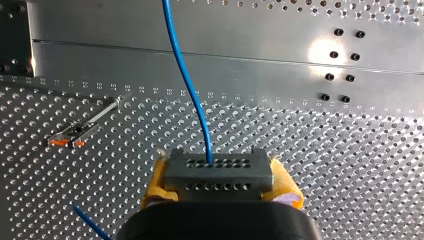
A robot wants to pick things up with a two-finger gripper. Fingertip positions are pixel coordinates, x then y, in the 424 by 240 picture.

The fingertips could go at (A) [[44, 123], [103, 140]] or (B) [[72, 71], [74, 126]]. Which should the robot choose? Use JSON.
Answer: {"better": "A", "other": "finger_hits_object"}

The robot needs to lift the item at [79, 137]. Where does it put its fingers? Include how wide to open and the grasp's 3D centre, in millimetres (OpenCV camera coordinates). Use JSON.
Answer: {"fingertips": [[73, 110], [73, 155]], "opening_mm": 50, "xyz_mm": [-145, 6, 313]}

